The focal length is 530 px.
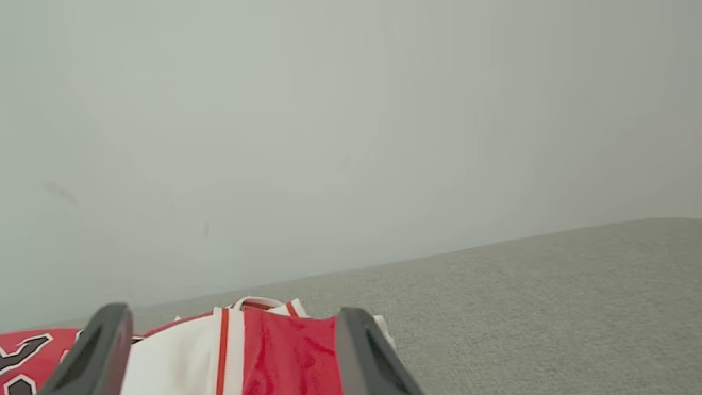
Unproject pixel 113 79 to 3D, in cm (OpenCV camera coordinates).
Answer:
(-24.7, -12.5, 52.2)

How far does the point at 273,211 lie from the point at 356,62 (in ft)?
0.594

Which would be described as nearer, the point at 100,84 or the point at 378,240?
the point at 100,84

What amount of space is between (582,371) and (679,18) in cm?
44.9

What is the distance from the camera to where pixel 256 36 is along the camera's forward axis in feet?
1.751

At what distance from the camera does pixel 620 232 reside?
461 mm

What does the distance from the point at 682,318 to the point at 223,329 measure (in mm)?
256

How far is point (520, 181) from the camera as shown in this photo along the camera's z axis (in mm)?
628

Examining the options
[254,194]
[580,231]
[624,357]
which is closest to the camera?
[624,357]

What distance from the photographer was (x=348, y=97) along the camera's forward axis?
568 mm

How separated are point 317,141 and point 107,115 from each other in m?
0.227

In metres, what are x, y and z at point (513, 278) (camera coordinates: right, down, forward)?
(0.109, 0.057, 0.390)

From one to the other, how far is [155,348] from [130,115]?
1.222 ft

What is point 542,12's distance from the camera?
57.1cm

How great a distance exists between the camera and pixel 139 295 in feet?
1.981

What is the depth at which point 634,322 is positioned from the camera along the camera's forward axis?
32.6 cm

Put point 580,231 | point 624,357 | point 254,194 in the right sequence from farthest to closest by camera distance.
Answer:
point 254,194, point 580,231, point 624,357

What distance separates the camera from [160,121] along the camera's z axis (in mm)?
544

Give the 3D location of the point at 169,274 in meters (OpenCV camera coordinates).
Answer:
(-0.218, 0.092, 0.602)

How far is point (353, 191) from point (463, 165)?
0.392 ft

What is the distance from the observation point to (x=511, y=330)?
0.325m

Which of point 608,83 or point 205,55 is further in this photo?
point 608,83
